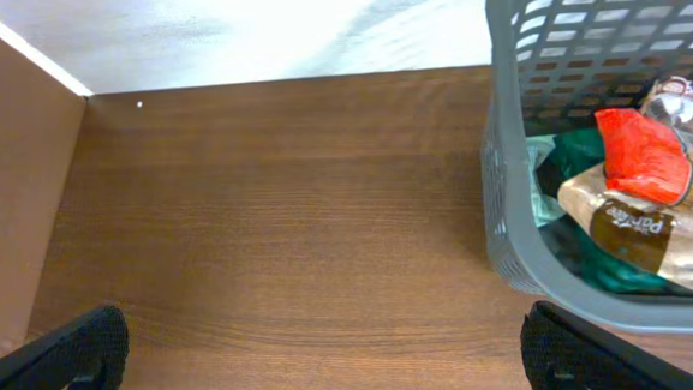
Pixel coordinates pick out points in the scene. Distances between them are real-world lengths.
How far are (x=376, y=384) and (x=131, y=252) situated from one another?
1.350 ft

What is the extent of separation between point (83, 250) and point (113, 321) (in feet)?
2.084

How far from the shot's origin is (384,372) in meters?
0.494

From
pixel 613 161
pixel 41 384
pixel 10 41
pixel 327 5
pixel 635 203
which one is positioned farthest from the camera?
pixel 10 41

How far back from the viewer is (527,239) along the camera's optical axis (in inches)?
9.79

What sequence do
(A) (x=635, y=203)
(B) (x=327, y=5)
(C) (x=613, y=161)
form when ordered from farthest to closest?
1. (B) (x=327, y=5)
2. (A) (x=635, y=203)
3. (C) (x=613, y=161)

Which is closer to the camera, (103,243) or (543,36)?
(543,36)

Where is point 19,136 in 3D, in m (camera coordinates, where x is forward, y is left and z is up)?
(0.576, 0.501, 0.090)

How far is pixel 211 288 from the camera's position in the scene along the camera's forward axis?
21.95 inches

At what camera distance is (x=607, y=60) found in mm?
429

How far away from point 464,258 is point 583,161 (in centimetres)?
18.6

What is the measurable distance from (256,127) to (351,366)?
1.276 ft

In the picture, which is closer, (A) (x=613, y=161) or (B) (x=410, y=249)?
(A) (x=613, y=161)

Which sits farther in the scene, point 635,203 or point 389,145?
point 389,145

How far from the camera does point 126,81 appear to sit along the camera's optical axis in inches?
26.35

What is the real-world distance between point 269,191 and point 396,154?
0.661 feet

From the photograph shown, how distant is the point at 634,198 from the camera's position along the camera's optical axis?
410mm

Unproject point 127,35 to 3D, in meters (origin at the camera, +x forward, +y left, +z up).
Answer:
(0.560, 0.324, 0.236)

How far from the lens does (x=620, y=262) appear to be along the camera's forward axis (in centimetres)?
41.2

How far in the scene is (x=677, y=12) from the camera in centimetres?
36.6

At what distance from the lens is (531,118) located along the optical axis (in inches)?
21.04

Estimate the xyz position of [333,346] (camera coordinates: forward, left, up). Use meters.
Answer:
(0.511, 0.018, -0.197)

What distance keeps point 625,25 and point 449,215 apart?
0.287 meters
